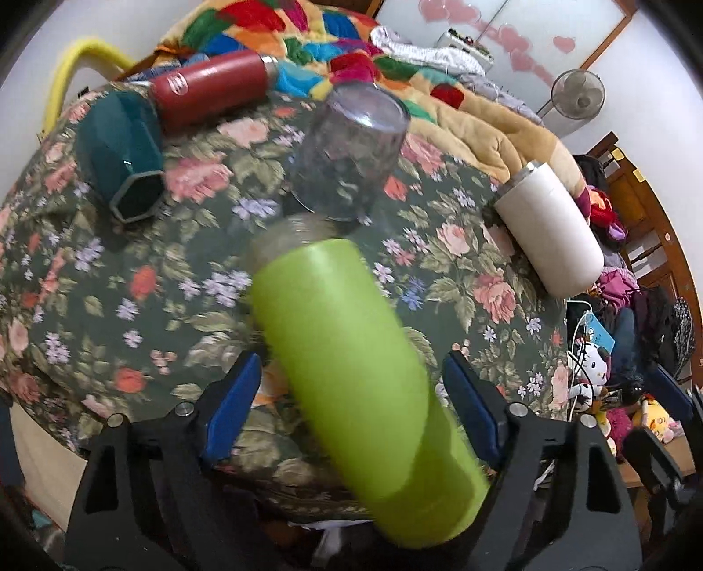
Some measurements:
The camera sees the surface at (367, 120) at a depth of 13.1 cm.
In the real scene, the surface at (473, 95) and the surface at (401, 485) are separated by 79.4 cm, point to point.
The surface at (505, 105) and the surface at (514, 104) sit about 4.7 cm from each other.
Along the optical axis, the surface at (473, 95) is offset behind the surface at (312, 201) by 35.0 cm.
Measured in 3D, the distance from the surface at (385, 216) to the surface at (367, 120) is 9.1 cm.
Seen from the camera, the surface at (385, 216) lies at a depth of 21.2 cm.
